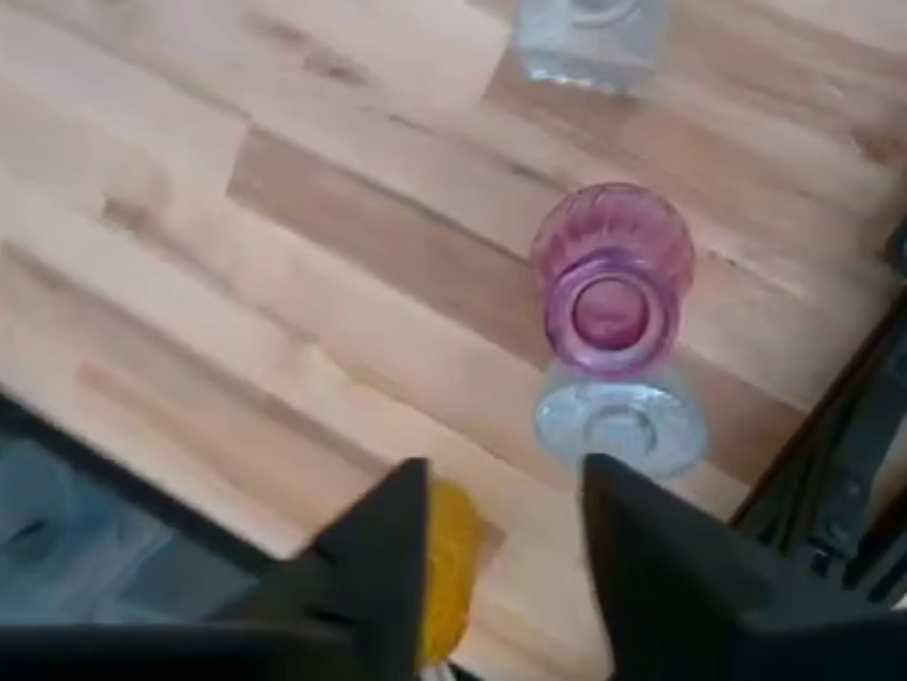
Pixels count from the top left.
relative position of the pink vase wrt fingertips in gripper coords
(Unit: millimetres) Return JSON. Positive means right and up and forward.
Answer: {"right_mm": 41, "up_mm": 14, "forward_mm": 103}
